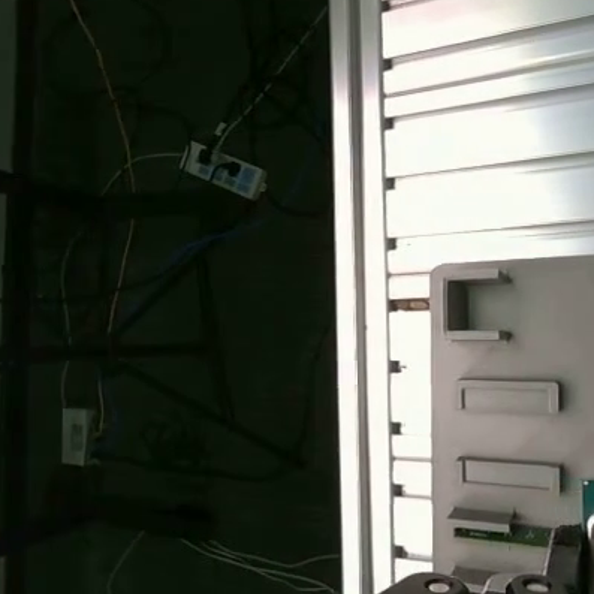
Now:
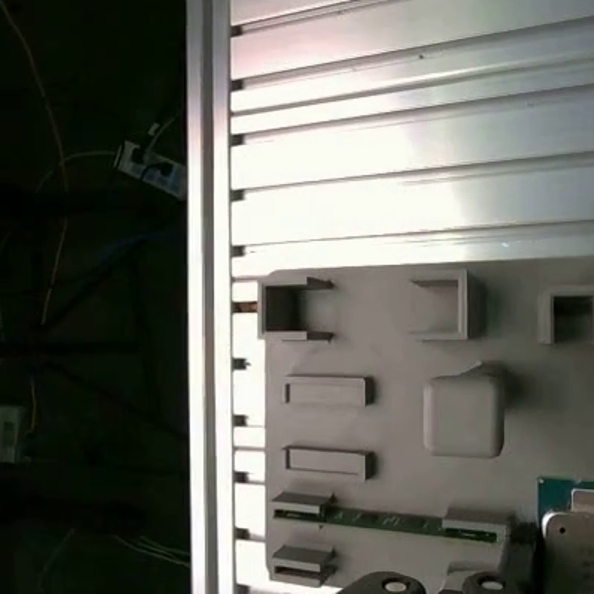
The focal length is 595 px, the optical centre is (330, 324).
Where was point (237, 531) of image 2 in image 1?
[395, 549]
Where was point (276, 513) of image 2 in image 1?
[455, 532]
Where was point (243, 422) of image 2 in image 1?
[398, 430]
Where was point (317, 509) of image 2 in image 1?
[507, 528]
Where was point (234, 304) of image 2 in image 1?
[390, 301]
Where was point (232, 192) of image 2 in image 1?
[386, 180]
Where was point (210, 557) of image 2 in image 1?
[366, 576]
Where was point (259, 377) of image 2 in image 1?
[425, 381]
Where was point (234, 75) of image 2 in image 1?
[385, 53]
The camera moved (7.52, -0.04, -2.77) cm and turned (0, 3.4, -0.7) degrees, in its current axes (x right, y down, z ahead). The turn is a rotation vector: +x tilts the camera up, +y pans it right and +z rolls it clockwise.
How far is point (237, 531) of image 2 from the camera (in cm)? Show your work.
Match in image 1: (395, 549)
Lens distortion: small
Without the rotation = (395, 549) rotated by (0, -3.4, 0.7) degrees = (357, 549)
Disparity in x = 357 - 237 = 120 px
Pixels from centre = 357 - 330 = 27 px
Depth = (focal length * move right - pixels from centre * move ahead) / disparity = (595 * 7.52 - 27 * (-2.77)) / 120 = (4474.4 - (-74.79)) / 120 = 4549.19 / 120 = 37.9 cm
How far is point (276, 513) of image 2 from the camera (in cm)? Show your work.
Match in image 1: (455, 532)
Lens distortion: small
Without the rotation = (455, 532) rotated by (0, -3.4, 0.7) degrees = (416, 531)
Disparity in x = 416 - 276 = 140 px
Pixels from centre = 416 - 330 = 86 px
Depth = (focal length * move right - pixels from centre * move ahead) / disparity = (595 * 7.52 - 86 * (-2.77)) / 140 = (4474.4 - (-238.22)) / 140 = 4712.62 / 140 = 33.7 cm
